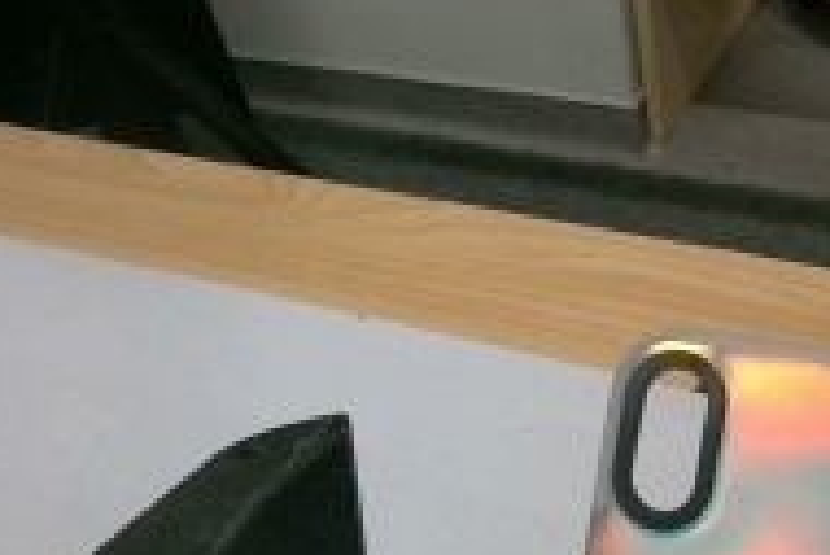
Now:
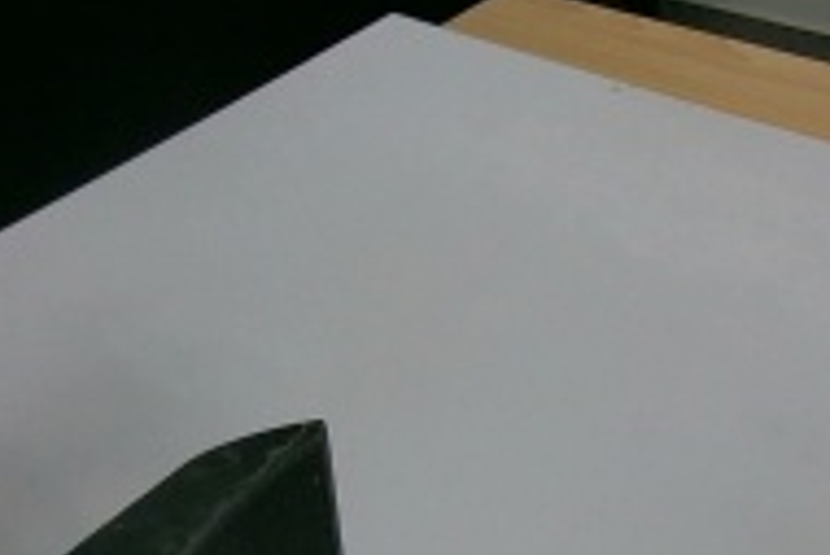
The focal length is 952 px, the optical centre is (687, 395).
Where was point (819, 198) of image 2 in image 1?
[171, 352]
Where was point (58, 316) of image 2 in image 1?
out of view
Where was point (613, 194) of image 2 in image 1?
out of view
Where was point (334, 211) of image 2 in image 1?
out of view
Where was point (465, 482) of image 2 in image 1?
out of view
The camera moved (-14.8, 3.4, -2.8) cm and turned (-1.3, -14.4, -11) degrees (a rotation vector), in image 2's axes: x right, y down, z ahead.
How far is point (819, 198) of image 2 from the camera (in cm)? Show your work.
In image 1: (171, 352)
Lens distortion: small
With the camera's turn undone = (171, 352) rotated by (1.3, 14.4, 11) degrees = (464, 268)
Parallax in x = 464 - 819 = -355 px
Pixels from centre = 464 - 687 = -223 px
Depth = (focal length * move right - pixels from centre * move ahead) / parallax = (952 * (-14.8) - (-223) * (-2.8)) / (-355) = (-14089.6 - 624.4) / (-355) = -14714 / (-355) = 41.4 cm
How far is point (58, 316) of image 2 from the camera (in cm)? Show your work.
In image 1: out of view, so can't triangulate
Estimated depth ~ 41.8 cm
